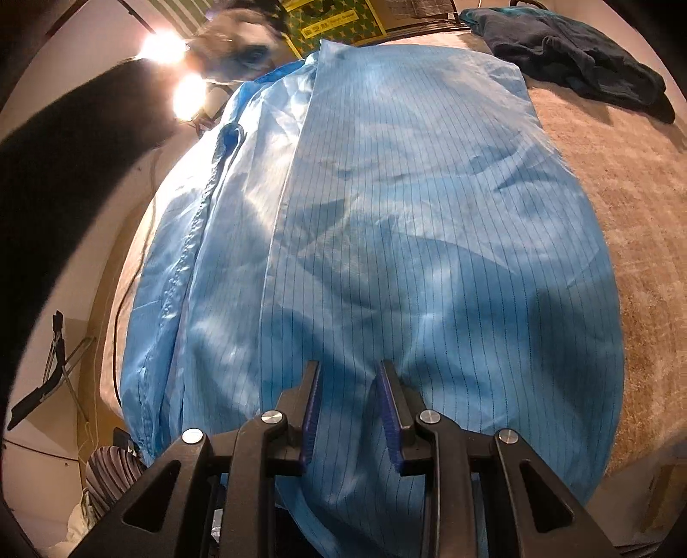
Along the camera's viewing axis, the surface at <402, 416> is 7.6 centimetres out.
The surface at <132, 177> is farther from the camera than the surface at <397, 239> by 141.1 centimetres.
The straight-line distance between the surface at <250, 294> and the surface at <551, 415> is 18.8 centimetres.
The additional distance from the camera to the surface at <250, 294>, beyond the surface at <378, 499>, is 8.4 centimetres.
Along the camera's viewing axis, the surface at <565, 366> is 7.9 centimetres out.
